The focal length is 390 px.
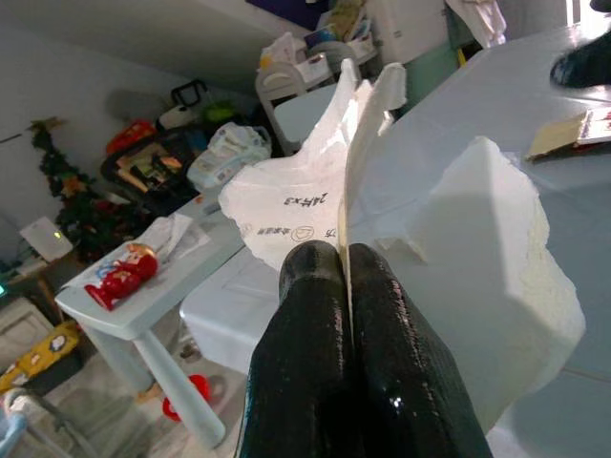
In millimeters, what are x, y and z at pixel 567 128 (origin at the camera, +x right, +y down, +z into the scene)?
(204, -78, 306)

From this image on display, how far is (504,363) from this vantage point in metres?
0.09

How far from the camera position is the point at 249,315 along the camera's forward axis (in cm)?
24.3

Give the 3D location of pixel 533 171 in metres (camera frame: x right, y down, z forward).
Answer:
(0.163, -0.041, 0.282)

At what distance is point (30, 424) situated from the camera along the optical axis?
103.4 cm

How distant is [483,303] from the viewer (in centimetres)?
9.5

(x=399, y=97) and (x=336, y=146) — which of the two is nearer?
(x=399, y=97)

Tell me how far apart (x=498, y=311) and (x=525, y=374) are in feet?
0.05

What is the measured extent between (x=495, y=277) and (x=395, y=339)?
49mm

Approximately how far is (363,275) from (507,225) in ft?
0.16

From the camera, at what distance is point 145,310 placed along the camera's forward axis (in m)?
0.93

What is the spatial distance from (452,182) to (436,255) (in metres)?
0.03

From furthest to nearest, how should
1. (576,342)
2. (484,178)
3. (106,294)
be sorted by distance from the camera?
(106,294), (484,178), (576,342)

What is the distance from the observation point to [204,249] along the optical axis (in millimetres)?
1107

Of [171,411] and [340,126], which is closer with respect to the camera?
[340,126]

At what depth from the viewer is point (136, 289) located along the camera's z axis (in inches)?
40.84

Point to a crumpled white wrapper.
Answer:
(305, 200)

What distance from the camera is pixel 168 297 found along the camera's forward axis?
0.97 metres
